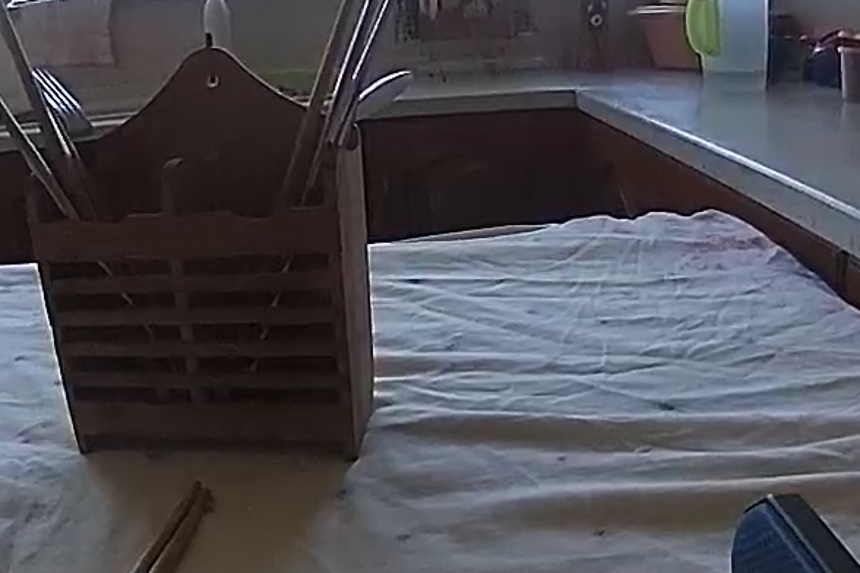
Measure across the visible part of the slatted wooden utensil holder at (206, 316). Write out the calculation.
True size ≈ 19.0 cm
Edges: (187, 58), (210, 447)
Apparent size = √((210 - 187)² + (447 - 58)²) = 390 px
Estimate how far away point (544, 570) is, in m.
0.300
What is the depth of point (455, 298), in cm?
60.7
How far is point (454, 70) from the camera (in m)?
1.863
